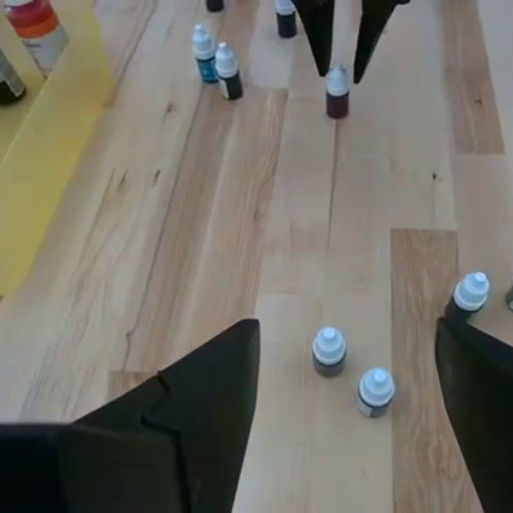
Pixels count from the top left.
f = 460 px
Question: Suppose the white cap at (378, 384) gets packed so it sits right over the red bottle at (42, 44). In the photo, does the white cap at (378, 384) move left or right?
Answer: left

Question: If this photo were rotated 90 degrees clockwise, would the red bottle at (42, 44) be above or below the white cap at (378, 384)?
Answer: above

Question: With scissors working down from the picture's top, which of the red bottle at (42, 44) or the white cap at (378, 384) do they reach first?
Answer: the red bottle

